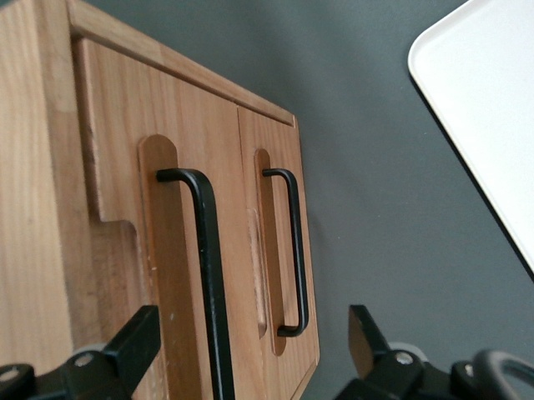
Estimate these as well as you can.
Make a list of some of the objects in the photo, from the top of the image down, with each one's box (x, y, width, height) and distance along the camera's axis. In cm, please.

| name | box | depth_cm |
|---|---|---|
| wooden cabinet | [0, 0, 319, 400] | 15.5 |
| white tray | [408, 0, 126, 271] | 35.2 |

